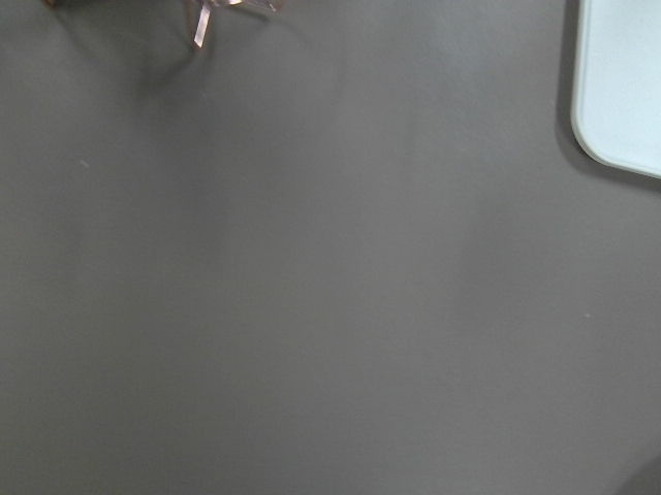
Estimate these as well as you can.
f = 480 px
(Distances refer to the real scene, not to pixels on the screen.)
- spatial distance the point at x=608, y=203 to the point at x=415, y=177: 15.3 centimetres.
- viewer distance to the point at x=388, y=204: 32.0 centimetres.
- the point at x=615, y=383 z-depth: 34.4 centimetres.
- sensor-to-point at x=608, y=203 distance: 35.6 centimetres.
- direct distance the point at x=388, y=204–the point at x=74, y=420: 22.7 centimetres.
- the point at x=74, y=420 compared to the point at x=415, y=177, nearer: The point at x=74, y=420.
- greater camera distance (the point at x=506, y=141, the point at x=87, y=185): The point at x=506, y=141.
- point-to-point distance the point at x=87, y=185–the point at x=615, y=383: 37.7 centimetres.
